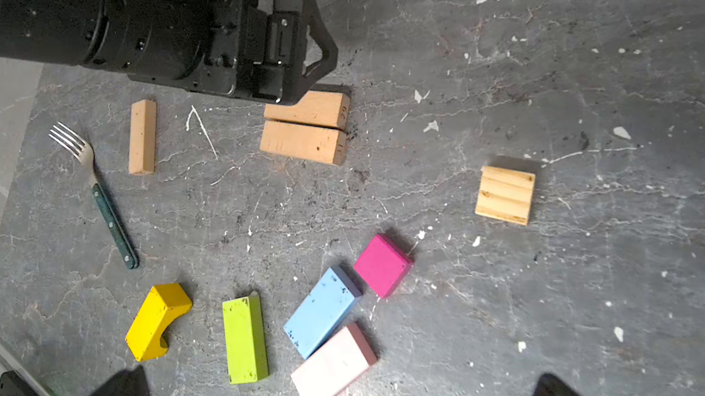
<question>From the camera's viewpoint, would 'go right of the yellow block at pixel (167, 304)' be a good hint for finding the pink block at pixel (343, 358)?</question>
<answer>yes</answer>
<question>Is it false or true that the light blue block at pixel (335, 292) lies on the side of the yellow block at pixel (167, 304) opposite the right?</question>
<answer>false</answer>
